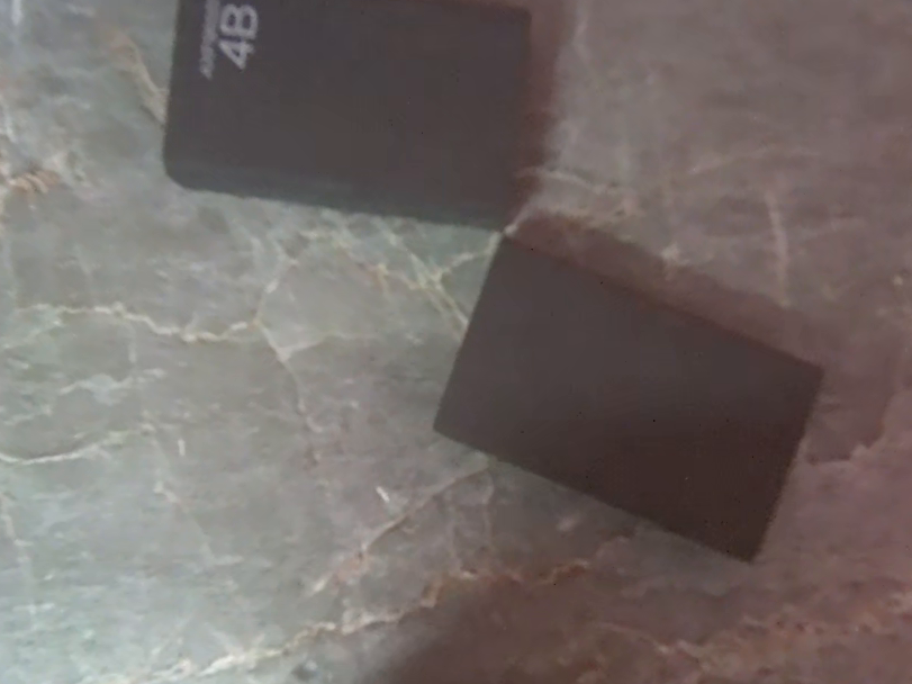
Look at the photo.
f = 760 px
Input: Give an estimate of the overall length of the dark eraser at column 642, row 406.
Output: The longest measurement of the dark eraser at column 642, row 406 is around 0.044 m.
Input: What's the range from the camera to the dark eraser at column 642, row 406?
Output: The range from the camera to the dark eraser at column 642, row 406 is 0.096 m.
